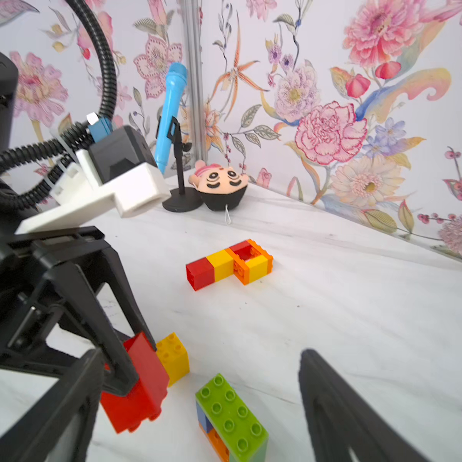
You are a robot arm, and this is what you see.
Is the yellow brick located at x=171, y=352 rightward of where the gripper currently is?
no

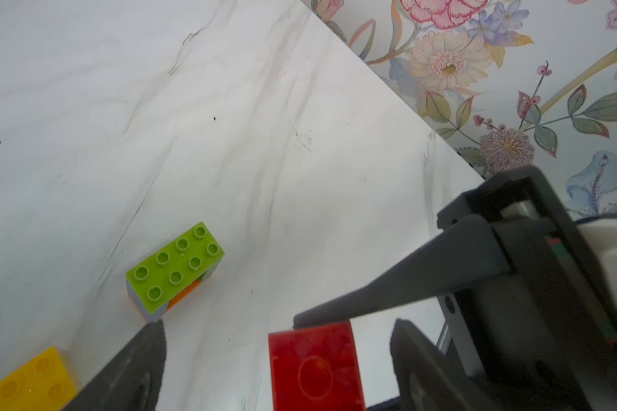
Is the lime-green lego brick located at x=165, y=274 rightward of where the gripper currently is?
no

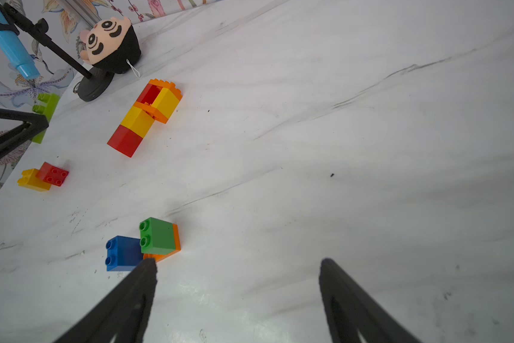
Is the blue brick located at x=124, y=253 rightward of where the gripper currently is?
no

